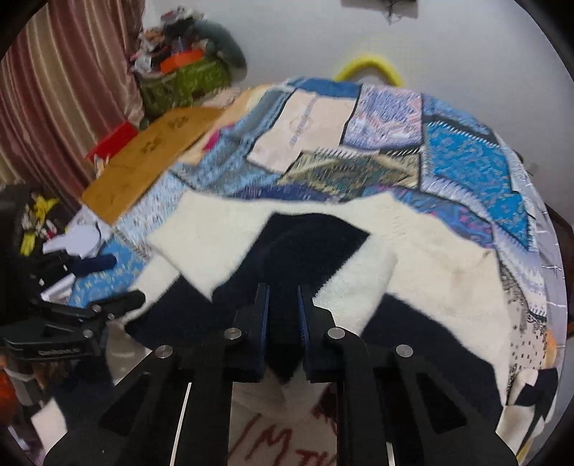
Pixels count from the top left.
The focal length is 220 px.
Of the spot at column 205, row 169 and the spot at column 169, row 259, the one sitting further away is the spot at column 205, row 169.
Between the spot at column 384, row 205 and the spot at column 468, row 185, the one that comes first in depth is the spot at column 384, row 205.
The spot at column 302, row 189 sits 10 in from the camera.
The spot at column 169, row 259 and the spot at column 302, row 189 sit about 7 in from each other.
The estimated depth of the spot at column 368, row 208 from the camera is 8 in.
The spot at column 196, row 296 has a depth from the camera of 7 in.
